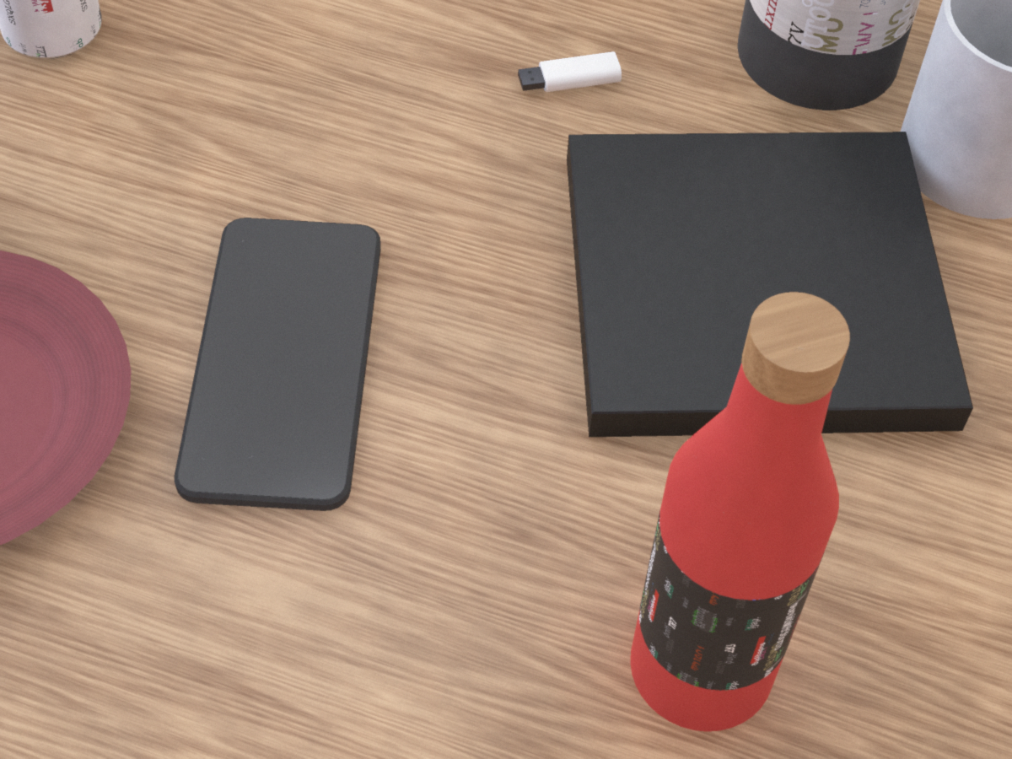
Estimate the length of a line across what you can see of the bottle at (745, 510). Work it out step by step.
Actual size ≈ 5.8 cm
Edge pixels: (664, 493), (831, 529)
Size in pixels = √((831 − 664)² + (529 − 493)²) = 171 px
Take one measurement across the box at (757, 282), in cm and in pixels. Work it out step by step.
Actual size ≈ 17.3 cm
Edge pixels: (577, 285), (941, 279)
Size in pixels = √((941 − 577)² + (285 − 279)²) = 364 px
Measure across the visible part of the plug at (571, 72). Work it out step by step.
Actual size ≈ 5.3 cm
Edge pixels: (519, 80), (619, 66)
Size in pixels = √((619 − 519)² + (80 − 66)²) = 101 px
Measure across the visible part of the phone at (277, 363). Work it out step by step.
Actual size ≈ 7.8 cm
Edge pixels: (198, 353), (364, 374)
Size in pixels = √((364 − 198)² + (374 − 353)²) = 167 px
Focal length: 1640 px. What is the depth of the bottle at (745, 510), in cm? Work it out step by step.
Distance = focal length × actual size / size in pixels = 1640 × 5.8 / 171 = 55.6 cm
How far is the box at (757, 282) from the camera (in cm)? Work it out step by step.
Distance = focal length × actual size / size in pixels = 1640 × 17.3 / 364 = 77.9 cm
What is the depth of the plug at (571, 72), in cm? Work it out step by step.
Distance = focal length × actual size / size in pixels = 1640 × 5.3 / 101 = 86.1 cm
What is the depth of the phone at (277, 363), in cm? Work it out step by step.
Distance = focal length × actual size / size in pixels = 1640 × 7.8 / 167 = 76.6 cm
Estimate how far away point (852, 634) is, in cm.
69.3
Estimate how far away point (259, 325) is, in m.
0.77
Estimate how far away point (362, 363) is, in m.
0.76
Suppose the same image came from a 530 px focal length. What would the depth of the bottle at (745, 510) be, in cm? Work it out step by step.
Distance = focal length × actual size / size in pixels = 530 × 5.8 / 171 = 18.0 cm
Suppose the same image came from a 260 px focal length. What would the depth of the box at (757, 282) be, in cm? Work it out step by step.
Distance = focal length × actual size / size in pixels = 260 × 17.3 / 364 = 12.4 cm
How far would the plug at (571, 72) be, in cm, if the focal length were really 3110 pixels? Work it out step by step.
Distance = focal length × actual size / size in pixels = 3110 × 5.3 / 101 = 163.2 cm
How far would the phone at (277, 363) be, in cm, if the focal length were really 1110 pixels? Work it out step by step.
Distance = focal length × actual size / size in pixels = 1110 × 7.8 / 167 = 51.8 cm
